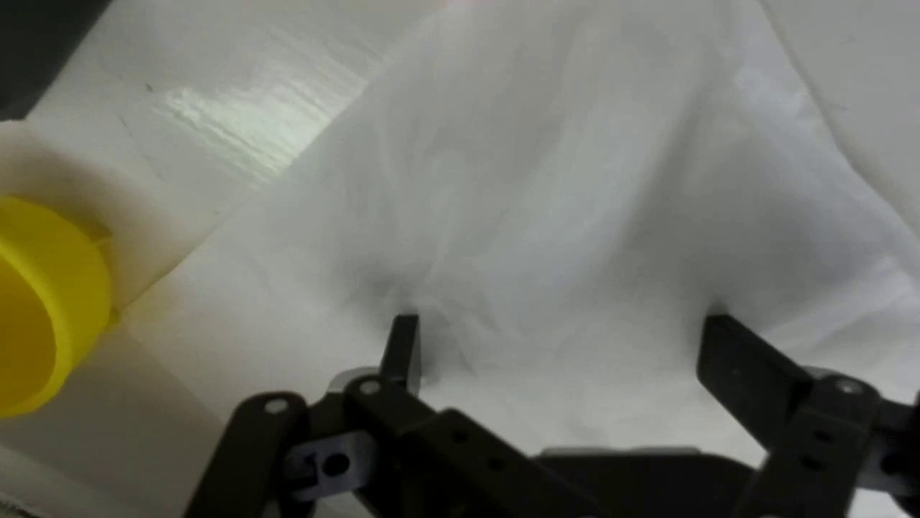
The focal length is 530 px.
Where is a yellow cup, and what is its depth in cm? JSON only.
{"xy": [53, 309], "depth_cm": 12.8}
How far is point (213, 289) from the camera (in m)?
0.163
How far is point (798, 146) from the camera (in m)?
0.133
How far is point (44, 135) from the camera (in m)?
0.148
